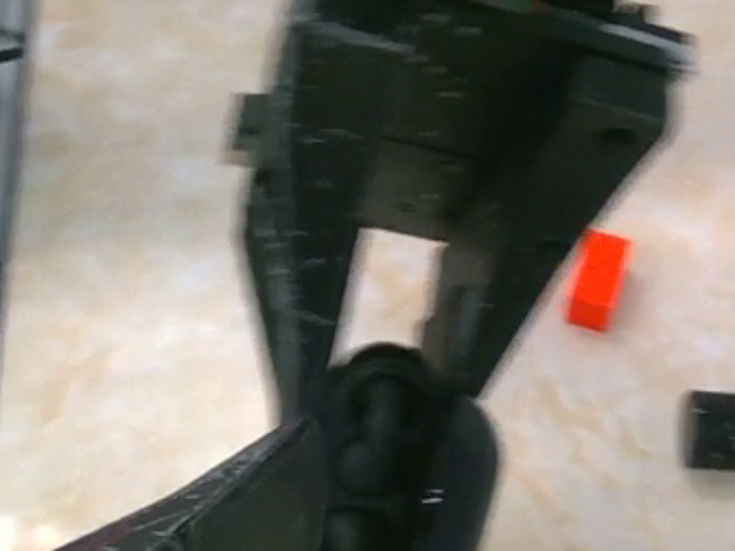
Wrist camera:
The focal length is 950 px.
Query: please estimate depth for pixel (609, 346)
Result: about 50.2 cm
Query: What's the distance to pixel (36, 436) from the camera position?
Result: about 48.9 cm
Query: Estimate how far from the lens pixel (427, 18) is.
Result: about 17.3 cm
